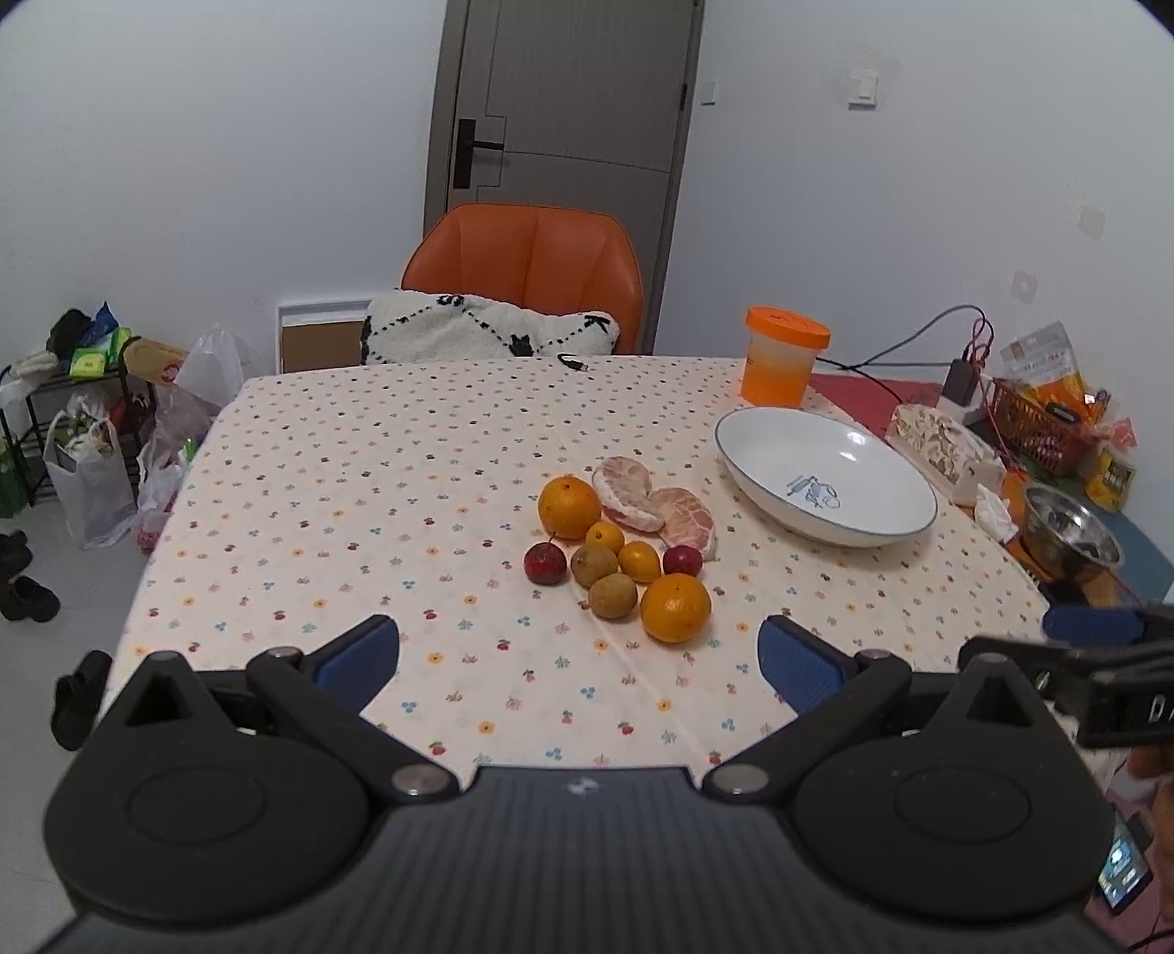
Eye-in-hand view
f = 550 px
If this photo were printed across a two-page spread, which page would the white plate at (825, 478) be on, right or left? right
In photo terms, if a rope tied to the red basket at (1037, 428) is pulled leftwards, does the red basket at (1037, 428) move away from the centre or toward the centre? toward the centre
